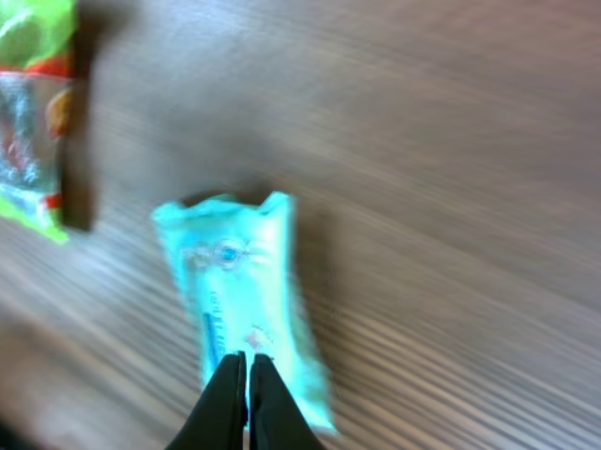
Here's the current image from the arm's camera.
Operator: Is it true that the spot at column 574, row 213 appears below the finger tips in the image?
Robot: no
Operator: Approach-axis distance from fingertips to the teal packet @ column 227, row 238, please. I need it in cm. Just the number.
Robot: 9.1
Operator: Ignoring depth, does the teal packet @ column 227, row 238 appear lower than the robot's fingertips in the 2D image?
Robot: no
